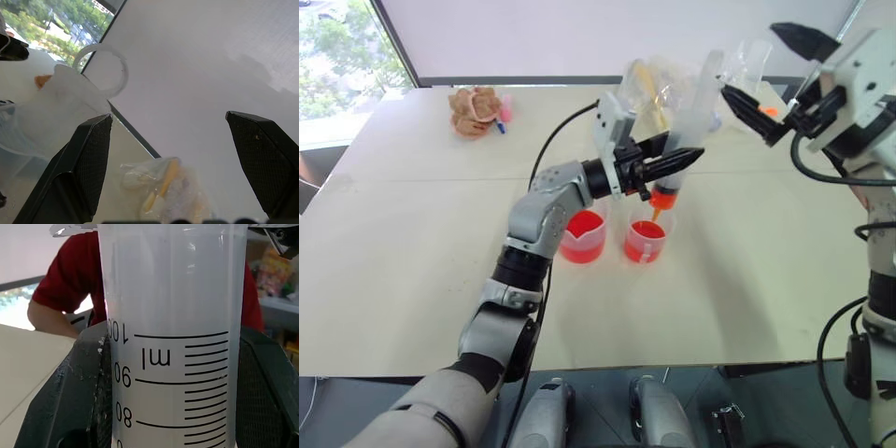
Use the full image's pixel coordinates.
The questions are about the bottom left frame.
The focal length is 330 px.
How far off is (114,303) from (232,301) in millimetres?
28

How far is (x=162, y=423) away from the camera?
0.079 metres

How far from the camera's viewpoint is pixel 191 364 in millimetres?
75

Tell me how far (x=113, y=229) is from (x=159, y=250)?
13 millimetres

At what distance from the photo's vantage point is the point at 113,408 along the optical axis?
3.38 inches

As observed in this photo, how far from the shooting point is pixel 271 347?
3.10 inches

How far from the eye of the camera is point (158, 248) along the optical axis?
7.0cm

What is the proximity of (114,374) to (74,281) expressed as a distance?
761 mm

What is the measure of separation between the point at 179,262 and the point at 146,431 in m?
0.041

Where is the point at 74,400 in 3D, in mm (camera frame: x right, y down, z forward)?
(-15, 13, 66)

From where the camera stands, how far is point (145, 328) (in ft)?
0.245

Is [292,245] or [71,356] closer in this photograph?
[71,356]

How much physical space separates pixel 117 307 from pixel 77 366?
17 mm

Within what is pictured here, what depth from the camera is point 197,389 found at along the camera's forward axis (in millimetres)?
77

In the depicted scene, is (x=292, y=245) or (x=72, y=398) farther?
(x=292, y=245)

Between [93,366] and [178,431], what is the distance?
25mm

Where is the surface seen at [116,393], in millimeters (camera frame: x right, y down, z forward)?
(-8, 15, 84)

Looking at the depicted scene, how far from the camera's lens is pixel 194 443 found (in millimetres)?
80

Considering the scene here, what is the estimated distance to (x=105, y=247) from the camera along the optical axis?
0.254 feet

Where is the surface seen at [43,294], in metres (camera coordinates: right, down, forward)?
(-0.274, -0.107, 0.823)

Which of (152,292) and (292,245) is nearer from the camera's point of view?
(152,292)
